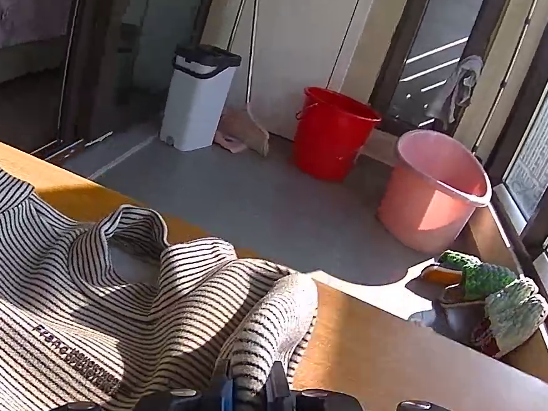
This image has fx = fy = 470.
If the camera pans right, will the pink bucket at pixel x=436, y=185 drift toward the middle of the frame?
(A) yes
(B) no
Answer: A
If the camera rolled a full turn around its lens axis, which side of the image would the pink bucket at pixel x=436, y=185 be on, right or left?
(A) right
(B) left
Answer: A
